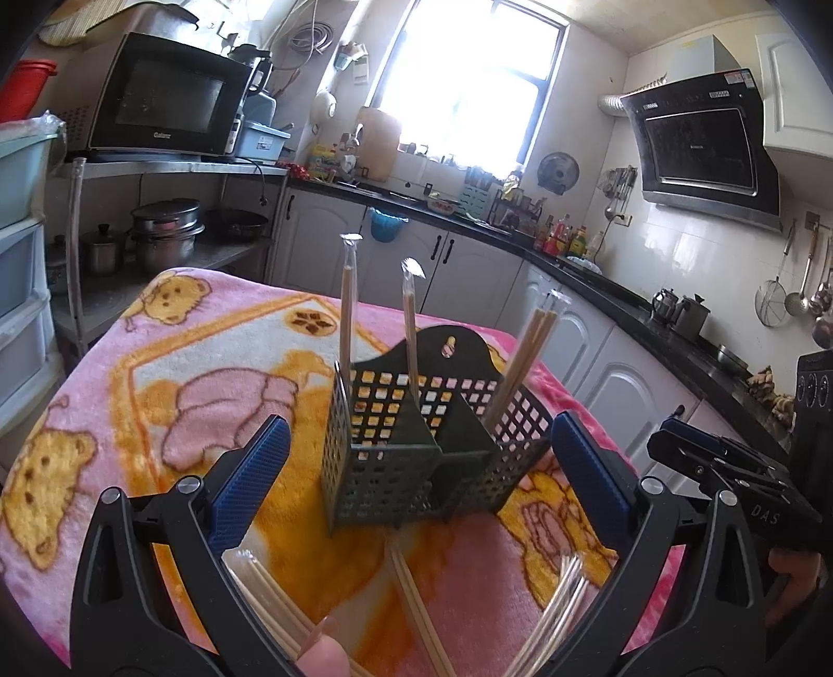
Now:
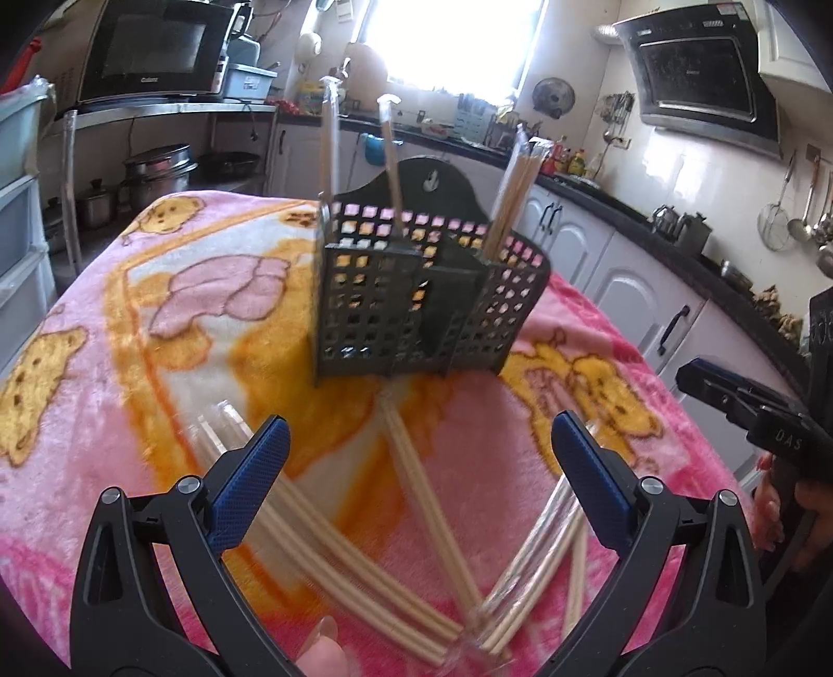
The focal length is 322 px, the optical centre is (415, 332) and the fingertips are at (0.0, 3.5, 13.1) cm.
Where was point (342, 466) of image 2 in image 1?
[358, 611]
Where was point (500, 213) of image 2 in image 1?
[512, 371]
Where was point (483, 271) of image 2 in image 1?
[493, 449]
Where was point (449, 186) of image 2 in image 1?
[465, 351]
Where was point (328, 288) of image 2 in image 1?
[349, 474]
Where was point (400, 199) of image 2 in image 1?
[417, 369]
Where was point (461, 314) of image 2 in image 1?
[468, 480]
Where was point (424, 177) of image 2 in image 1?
[442, 343]
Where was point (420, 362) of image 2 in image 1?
[427, 514]
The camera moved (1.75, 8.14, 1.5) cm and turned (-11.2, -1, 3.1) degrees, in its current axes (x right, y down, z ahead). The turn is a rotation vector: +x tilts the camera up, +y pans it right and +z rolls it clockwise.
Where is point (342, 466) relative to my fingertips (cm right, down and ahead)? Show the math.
In image 1: (358, 611)
Lens distortion: too large to triangulate
Depth ≈ 17.9 cm
Right of the camera ≈ -4.4 cm
Down from the camera ≈ 8.2 cm
Offset = (right, down, depth) - fingertips = (-4.4, 8.2, 17.9) - (0.0, 3.5, 13.1) = (-4.4, 4.7, 4.8) cm
Would closing now pinch that exact spot? no
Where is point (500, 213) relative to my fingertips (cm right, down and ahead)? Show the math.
In image 1: (512, 371)
Lens distortion: too large to triangulate
Depth ≈ 26.8 cm
Right of the camera ≈ 7.6 cm
Down from the camera ≈ -10.6 cm
Offset = (right, down, depth) - fingertips = (7.6, -10.6, 26.8) - (0.0, 3.5, 13.1) = (7.6, -14.1, 13.7) cm
Would closing now pinch that exact spot? no
